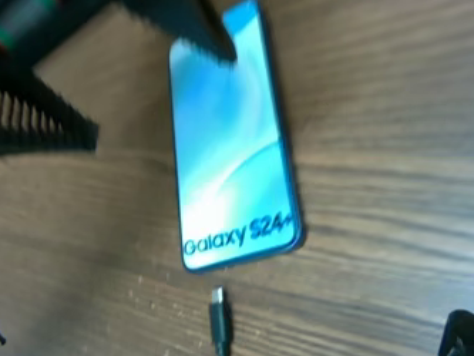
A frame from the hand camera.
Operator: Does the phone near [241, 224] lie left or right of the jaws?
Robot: right
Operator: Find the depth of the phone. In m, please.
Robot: 0.245
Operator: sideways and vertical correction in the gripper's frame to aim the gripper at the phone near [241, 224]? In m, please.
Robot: 0.011 right, then 0.060 down
